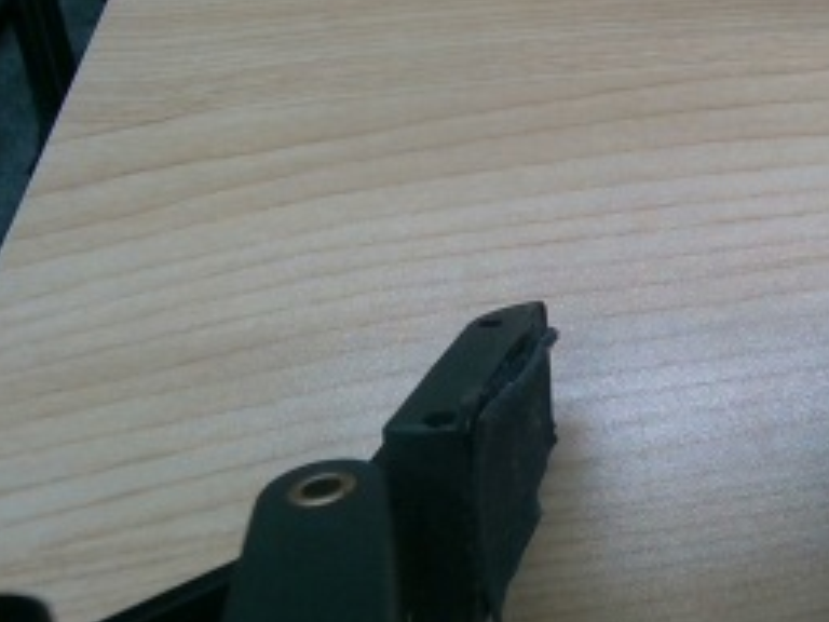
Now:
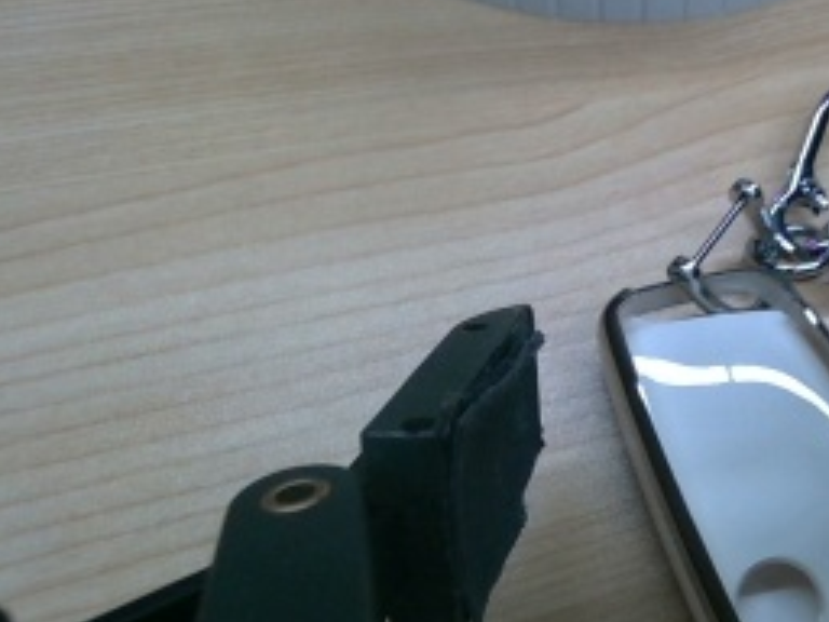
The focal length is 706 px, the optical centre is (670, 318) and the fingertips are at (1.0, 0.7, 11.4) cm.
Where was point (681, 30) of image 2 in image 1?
out of view
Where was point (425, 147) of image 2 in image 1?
[798, 75]
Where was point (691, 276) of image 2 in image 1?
out of view
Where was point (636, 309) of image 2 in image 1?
out of view
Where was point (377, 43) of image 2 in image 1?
out of view
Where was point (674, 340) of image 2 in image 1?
out of view
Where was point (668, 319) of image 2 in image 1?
out of view
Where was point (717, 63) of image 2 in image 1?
out of view
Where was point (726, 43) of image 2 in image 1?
out of view
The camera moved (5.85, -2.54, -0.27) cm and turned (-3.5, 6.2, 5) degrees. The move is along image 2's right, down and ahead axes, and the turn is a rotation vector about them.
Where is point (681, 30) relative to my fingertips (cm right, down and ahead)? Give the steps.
Same point in image 1: out of view, so can't triangulate
Depth ~ 17.1 cm
Right of the camera = (x - centre x) * depth / focal length = (681 - 670) * 17.1 / 706 = 0.3 cm
Down from the camera = (y - centre y) * depth / focal length = (30 - 318) * 17.1 / 706 = -7.0 cm
Offset = (right, down, depth) - fingertips = (0.3, -7.0, 17.1) - (1.0, 0.7, 11.4) = (-0.7, -7.7, 5.7) cm
Is that point where the fingertips would close? no
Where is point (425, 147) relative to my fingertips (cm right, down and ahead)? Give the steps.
Same point in image 1: (798, 75)
Lens distortion: small
With the camera's turn undone = (798, 75) rotated by (3.5, -6.2, -5) degrees = (699, 22)
Parallax in x = 699 - 425 = 274 px
Pixels from centre = 699 - 670 = 29 px
Depth = (focal length * move right - pixels from centre * move ahead) / parallax = (706 * 5.85 - 29 * (-0.27)) / 274 = (4130.1 - (-7.83)) / 274 = 4137.93 / 274 = 15.1 cm
Right of the camera = (x - centre x) * depth / focal length = (425 - 670) * 15.1 / 706 = -5.2 cm
Down from the camera = (y - centre y) * depth / focal length = (147 - 318) * 15.1 / 706 = -3.7 cm
Offset = (right, down, depth) - fingertips = (-5.2, -3.7, 15.1) - (1.0, 0.7, 11.4) = (-6.2, -4.4, 3.7) cm
Is that point where the fingertips would close? no
